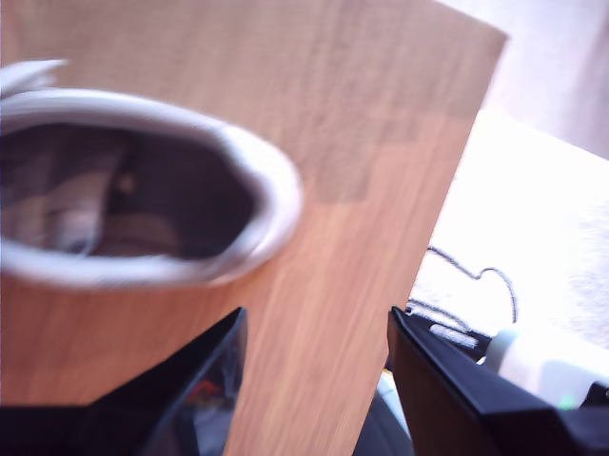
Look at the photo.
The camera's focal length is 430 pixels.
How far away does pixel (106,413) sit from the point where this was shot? 6 centimetres
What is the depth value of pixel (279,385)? 26 centimetres
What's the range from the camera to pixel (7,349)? 25 centimetres
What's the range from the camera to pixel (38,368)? 25 centimetres
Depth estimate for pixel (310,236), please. 26 centimetres
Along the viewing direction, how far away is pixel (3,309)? 25 centimetres
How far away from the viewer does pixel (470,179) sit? 117 centimetres
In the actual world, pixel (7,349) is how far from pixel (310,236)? 19 centimetres
